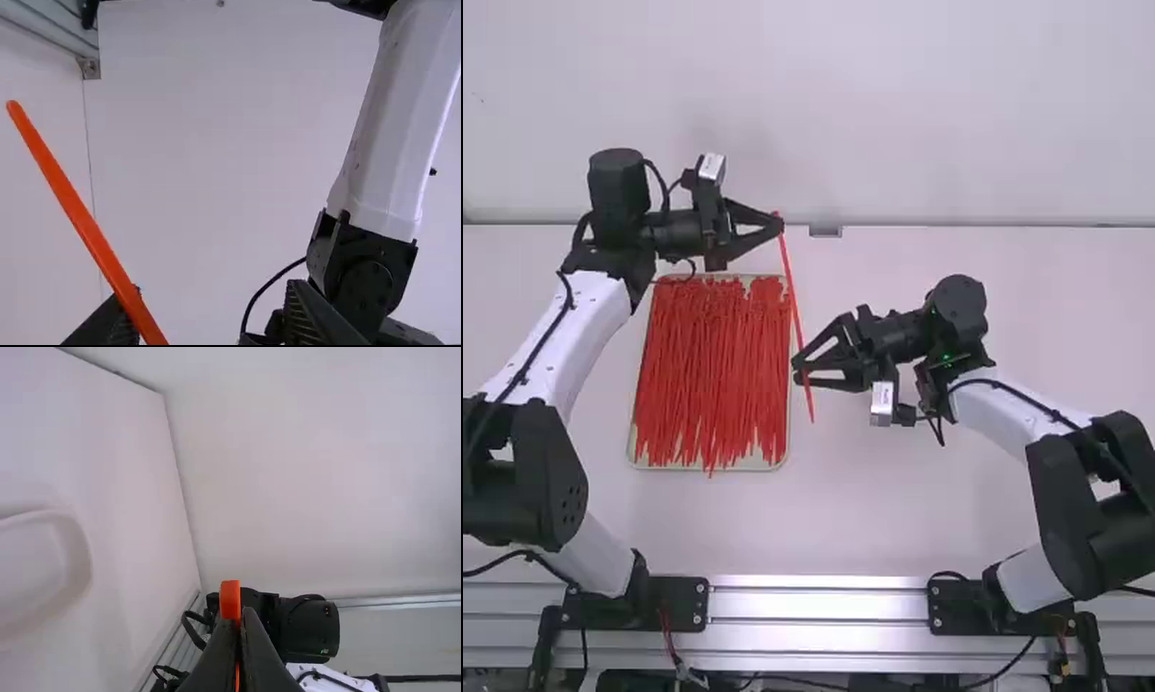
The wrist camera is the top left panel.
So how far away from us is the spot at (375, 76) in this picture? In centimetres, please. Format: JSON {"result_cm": 29.6}
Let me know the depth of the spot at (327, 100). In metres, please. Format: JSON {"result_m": 0.779}
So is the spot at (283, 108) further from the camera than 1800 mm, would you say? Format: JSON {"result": false}
